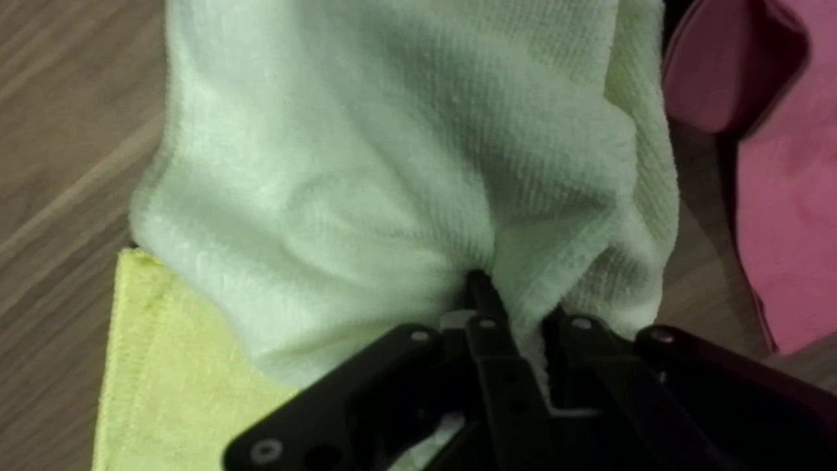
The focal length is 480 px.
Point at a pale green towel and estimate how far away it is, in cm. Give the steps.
Pixel: (352, 177)
Endpoints: (135, 192), (677, 192)
Span in the image = 677 - 135 = 542 px
Actual span ≈ 18.3 cm
Distance from the camera = focal length * actual span / span in the image = 480 * 18.3 / 542 = 16.2 cm
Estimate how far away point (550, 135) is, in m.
0.134
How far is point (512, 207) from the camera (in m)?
0.147
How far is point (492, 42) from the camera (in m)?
0.138
